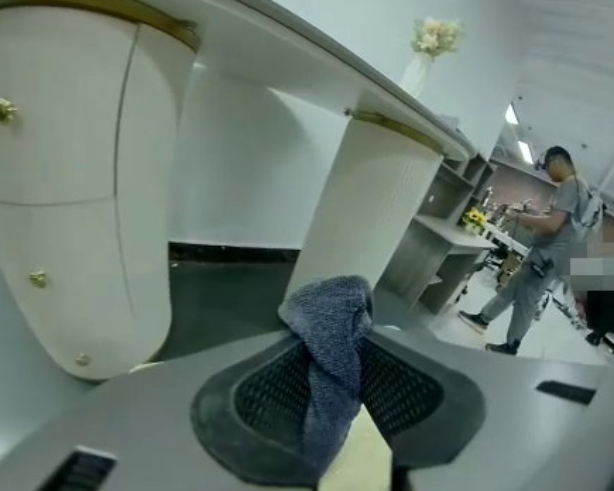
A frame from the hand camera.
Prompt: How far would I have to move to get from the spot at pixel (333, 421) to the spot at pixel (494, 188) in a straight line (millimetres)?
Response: 6380 mm

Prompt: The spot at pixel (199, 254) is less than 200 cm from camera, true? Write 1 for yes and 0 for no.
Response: 1

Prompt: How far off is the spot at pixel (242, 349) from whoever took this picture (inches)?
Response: Close to 3 in.

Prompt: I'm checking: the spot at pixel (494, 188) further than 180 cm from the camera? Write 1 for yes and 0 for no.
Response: 1

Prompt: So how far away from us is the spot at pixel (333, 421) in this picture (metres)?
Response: It's 0.10 m away.

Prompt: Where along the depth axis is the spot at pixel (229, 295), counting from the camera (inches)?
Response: Looks like 32 in.

